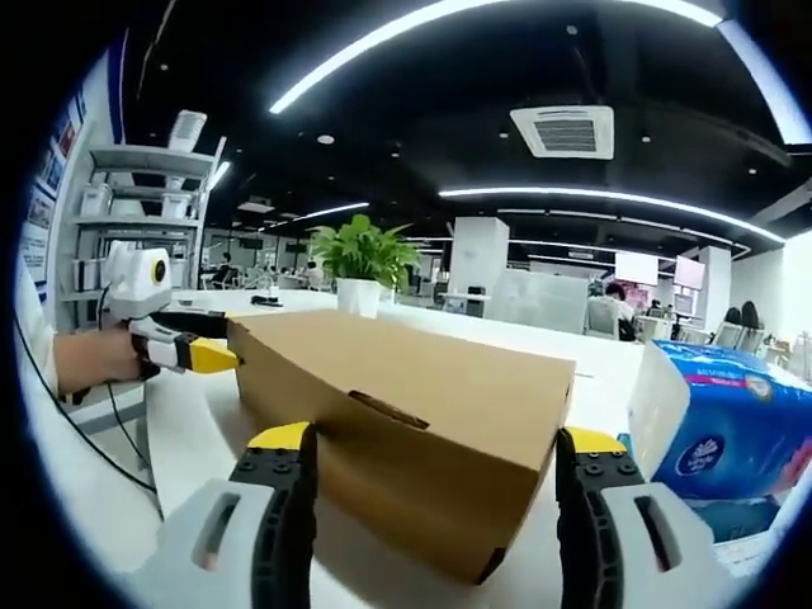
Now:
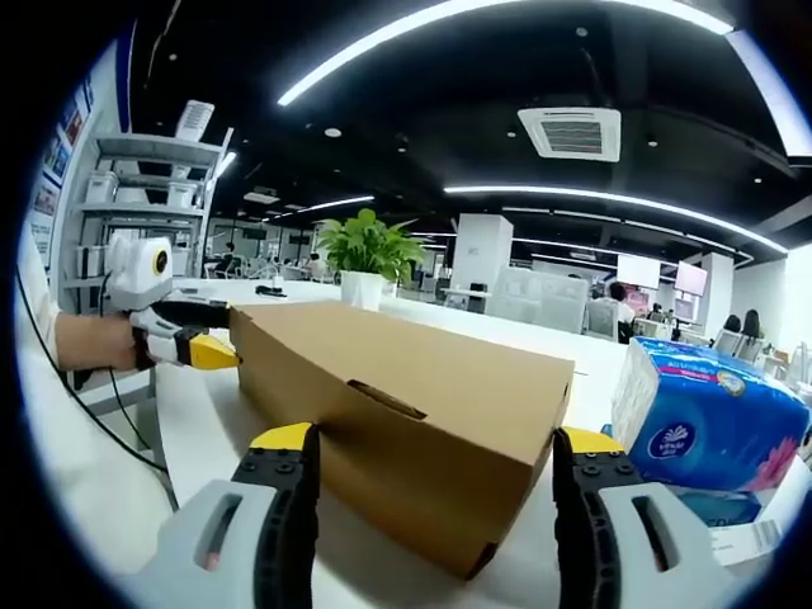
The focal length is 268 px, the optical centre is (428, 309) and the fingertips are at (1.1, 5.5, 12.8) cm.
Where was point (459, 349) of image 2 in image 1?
[459, 354]
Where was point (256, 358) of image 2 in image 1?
[254, 368]
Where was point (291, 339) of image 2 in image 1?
[288, 349]
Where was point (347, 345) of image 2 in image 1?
[345, 354]
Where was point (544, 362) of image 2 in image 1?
[546, 363]
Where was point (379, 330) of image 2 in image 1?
[378, 337]
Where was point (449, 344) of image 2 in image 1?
[449, 349]
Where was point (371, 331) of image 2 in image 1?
[369, 339]
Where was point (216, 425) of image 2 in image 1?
[215, 432]
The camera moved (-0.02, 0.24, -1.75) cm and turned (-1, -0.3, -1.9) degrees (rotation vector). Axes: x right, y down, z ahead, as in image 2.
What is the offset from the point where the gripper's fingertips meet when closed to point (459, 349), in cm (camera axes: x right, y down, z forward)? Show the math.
Match in image 1: (459, 354)
Lens distortion: small
With the camera's turn undone = (459, 354) rotated by (1, 0.3, 1.9) degrees = (459, 350)
Disparity in y = 350 − 349 = 1 px, too small to triangulate
Estimated depth ≈ 17.8 cm
Right of the camera = (x − centre x) × depth / focal length = (459 − 428) × 17.8 / 268 = 2.1 cm
Down from the camera = (y − centre y) × depth / focal length = (349 − 309) × 17.8 / 268 = 2.7 cm
Offset = (right, down, depth) − fingertips = (2.1, 2.7, 17.8) − (1.1, 5.5, 12.8) = (1.0, -2.8, 5.0) cm
Between the fingers? no
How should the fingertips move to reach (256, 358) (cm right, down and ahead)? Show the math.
Match in image 1: (254, 368)
Lens distortion: too large to triangulate
Estimated depth ≈ 17.1 cm
Right of the camera ≈ -13.1 cm
Down from the camera ≈ 3.7 cm
Offset = (right, down, depth) − fingertips = (-13.1, 3.7, 17.1) − (1.1, 5.5, 12.8) = (-14.2, -1.8, 4.3) cm
Between the fingers? no
